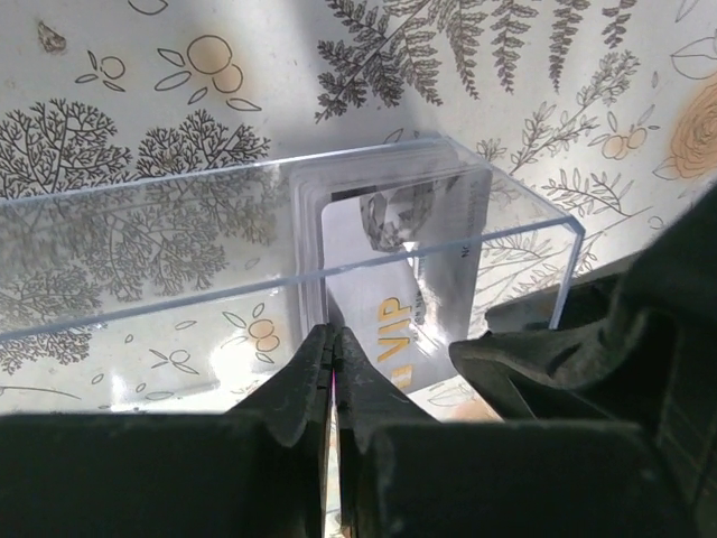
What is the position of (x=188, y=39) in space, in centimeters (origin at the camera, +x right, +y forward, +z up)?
(-4.4, 12.2, 5.9)

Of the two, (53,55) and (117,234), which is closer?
(53,55)

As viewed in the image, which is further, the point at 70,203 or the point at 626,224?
the point at 626,224

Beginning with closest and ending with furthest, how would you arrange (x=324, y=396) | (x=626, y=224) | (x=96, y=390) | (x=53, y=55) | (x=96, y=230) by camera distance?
1. (x=324, y=396)
2. (x=53, y=55)
3. (x=96, y=230)
4. (x=96, y=390)
5. (x=626, y=224)

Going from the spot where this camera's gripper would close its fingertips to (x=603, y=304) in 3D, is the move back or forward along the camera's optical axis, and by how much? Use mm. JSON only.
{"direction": "back", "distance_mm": 29}

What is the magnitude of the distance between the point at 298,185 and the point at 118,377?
0.098m

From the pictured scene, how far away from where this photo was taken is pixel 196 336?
0.567 feet

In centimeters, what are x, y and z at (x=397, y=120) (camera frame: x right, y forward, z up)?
(1.2, 15.2, 4.7)

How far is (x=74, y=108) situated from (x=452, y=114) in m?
0.110

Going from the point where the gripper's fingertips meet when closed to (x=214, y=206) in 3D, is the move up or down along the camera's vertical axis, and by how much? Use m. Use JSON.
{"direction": "up", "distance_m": 0.040}

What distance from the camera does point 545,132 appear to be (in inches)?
6.81

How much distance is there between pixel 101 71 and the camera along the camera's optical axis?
4.70 inches

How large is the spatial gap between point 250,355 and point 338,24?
4.74 inches

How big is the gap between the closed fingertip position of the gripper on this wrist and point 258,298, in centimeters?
3.8

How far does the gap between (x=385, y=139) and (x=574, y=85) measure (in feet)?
0.226

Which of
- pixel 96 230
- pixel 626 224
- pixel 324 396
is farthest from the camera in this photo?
pixel 626 224

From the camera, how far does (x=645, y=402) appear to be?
2.64 inches

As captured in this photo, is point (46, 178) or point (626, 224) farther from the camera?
point (626, 224)

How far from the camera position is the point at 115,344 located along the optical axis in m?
0.164

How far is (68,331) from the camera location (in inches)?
6.10

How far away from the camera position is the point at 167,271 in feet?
0.508

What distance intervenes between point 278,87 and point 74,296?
92 mm

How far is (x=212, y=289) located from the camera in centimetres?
16.4

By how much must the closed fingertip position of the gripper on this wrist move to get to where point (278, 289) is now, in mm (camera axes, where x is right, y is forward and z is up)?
(-21, 24, 13)

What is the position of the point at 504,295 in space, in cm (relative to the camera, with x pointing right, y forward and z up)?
(6.4, 21.5, -1.2)

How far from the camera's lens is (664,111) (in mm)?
185

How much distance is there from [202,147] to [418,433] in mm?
125
